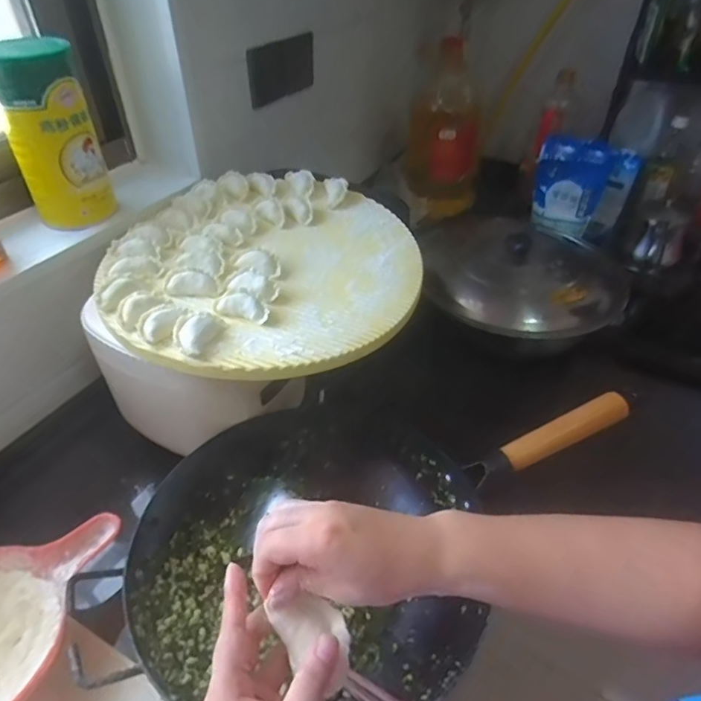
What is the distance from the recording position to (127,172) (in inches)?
33.48

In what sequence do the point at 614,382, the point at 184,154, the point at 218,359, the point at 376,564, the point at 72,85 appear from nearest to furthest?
the point at 376,564 → the point at 218,359 → the point at 72,85 → the point at 184,154 → the point at 614,382

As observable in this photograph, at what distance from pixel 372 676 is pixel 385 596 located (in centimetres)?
24.3

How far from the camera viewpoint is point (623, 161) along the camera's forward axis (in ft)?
3.219

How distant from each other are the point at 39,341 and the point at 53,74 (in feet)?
1.041

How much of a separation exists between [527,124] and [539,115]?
0.043m

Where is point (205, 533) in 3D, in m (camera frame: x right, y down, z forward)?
(-0.160, 0.201, 0.576)

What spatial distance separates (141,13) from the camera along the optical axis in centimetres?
68.5

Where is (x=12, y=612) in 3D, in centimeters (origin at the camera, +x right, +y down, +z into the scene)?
(-34.0, 26.4, 52.3)

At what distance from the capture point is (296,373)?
21.08 inches

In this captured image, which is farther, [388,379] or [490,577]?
[388,379]

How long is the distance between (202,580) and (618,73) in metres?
1.193

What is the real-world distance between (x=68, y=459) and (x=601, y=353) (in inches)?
36.20

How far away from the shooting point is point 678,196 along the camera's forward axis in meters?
1.089

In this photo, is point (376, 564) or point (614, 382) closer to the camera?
point (376, 564)

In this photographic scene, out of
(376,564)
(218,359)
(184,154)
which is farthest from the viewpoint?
(184,154)

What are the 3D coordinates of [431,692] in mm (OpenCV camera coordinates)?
(68, 285, 435)

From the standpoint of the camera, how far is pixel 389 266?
25.92 inches

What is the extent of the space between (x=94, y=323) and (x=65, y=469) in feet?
1.312

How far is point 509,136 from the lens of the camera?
123.5 centimetres

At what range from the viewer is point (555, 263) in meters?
0.812

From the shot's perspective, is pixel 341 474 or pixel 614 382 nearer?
pixel 341 474

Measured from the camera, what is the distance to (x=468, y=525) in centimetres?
32.7
